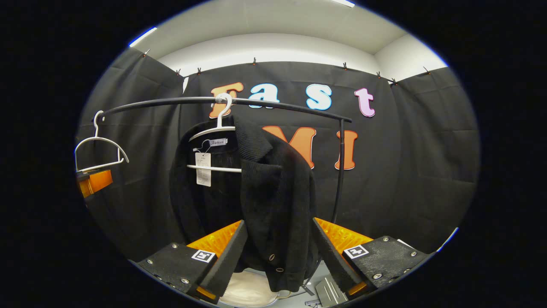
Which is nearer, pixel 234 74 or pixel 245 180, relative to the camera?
pixel 245 180

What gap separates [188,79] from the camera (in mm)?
1005

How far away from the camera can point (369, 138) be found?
2.816ft

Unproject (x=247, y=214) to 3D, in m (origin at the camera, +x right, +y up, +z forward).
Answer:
(-0.041, -0.102, 0.194)

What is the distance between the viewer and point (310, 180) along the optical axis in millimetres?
218

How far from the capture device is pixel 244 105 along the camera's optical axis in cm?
97.8

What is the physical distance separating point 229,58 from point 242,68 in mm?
292

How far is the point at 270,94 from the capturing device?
954mm

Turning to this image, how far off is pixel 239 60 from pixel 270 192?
1.42 metres

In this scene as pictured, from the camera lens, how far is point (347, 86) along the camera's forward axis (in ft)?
2.81

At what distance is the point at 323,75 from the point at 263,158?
1.12m

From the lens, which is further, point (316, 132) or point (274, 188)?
point (316, 132)

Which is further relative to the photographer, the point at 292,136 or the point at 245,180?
the point at 292,136

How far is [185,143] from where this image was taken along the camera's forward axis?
0.30 metres

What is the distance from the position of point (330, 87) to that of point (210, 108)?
1.01 meters

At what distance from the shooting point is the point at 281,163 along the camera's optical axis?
21.6 cm

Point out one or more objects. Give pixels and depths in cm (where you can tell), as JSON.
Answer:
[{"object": "laundry hamper", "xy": [245, 290]}, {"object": "white hanger", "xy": [220, 120]}, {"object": "black jacket", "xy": [273, 188], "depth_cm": 19.2}, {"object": "black garment rail", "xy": [277, 105], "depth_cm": 34.1}, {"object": "paper tag", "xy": [201, 173], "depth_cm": 31.8}]

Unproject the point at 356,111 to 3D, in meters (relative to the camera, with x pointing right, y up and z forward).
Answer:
(0.646, 0.409, 0.861)
